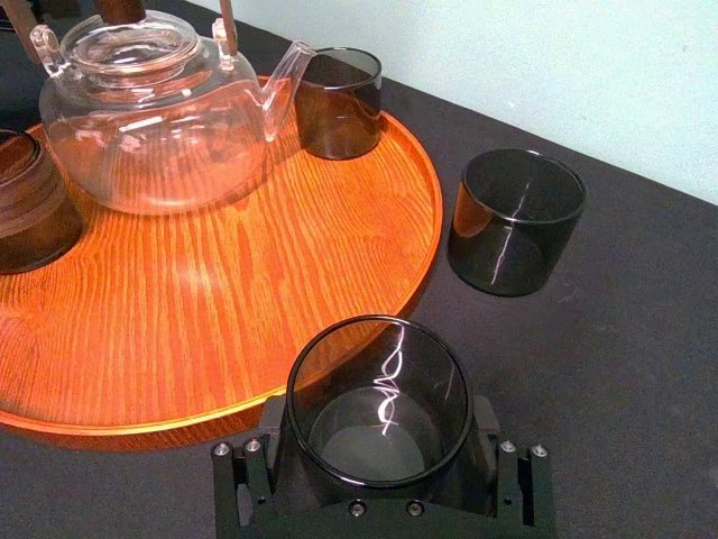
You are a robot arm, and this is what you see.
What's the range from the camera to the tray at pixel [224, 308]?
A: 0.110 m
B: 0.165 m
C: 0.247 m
C
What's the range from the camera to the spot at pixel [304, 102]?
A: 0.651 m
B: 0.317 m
B
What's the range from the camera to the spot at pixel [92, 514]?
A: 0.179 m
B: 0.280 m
A
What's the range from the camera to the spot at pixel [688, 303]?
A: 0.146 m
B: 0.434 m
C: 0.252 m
C
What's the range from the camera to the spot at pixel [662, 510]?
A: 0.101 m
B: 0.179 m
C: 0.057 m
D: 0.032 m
B
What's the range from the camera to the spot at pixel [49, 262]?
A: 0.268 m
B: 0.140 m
A
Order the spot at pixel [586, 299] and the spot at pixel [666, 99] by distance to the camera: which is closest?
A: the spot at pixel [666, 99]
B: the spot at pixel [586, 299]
B
